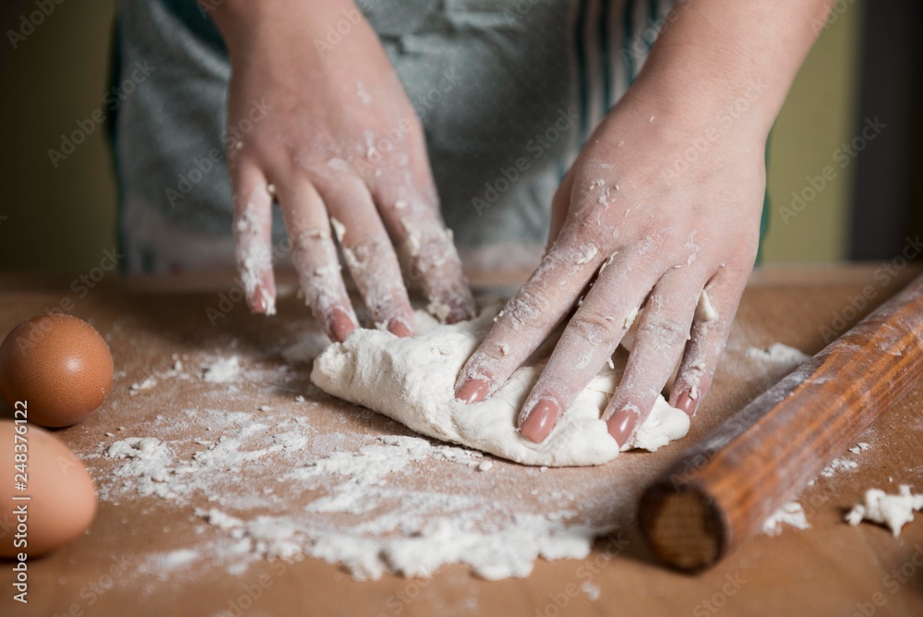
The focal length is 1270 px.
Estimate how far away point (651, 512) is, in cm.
39.5
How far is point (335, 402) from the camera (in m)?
0.523
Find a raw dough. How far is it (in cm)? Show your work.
Pixel: (488, 421)
Endpoints: (319, 357), (682, 435)
Apparent size = √((682 − 319)² + (435 − 357)²) = 371 px
Physical size ≈ 14.2 cm
Depth = focal length × physical size ÷ apparent size = 1270 × 14.2 ÷ 371 = 48.6 cm
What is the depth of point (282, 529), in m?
0.423
